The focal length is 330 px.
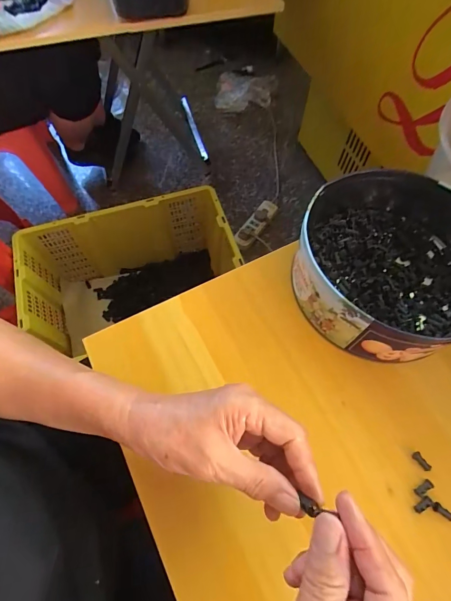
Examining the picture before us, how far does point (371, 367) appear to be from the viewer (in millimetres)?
338

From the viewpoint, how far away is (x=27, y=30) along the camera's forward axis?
57.8 cm

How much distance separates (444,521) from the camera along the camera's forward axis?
0.283m

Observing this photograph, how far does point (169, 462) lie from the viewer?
0.220 metres

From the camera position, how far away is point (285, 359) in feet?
1.133

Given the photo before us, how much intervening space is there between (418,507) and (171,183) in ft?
3.526

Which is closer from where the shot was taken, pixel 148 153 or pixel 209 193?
pixel 209 193

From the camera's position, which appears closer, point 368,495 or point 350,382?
point 368,495

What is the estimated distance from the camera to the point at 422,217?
402 mm

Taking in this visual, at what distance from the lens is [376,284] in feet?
1.177

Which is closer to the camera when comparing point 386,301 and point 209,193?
point 386,301

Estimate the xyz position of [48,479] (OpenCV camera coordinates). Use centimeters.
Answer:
(-17.0, 17.2, 32.0)

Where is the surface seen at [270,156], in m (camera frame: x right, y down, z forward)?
(0.157, -0.500, 1.157)

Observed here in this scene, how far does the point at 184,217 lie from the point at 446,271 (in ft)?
2.089

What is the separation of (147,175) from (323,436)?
1120mm

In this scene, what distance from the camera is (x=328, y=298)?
12.07 inches

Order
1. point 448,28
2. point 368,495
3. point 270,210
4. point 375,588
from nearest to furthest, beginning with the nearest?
point 375,588 < point 368,495 < point 448,28 < point 270,210

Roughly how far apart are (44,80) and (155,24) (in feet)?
0.804

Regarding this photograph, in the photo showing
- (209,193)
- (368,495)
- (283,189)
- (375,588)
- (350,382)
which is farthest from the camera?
(283,189)

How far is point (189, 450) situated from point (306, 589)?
0.314 feet

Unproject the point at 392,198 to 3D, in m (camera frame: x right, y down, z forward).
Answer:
(0.204, -0.125, 0.408)

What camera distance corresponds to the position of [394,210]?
0.407 m

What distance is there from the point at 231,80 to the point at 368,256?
1.206 metres
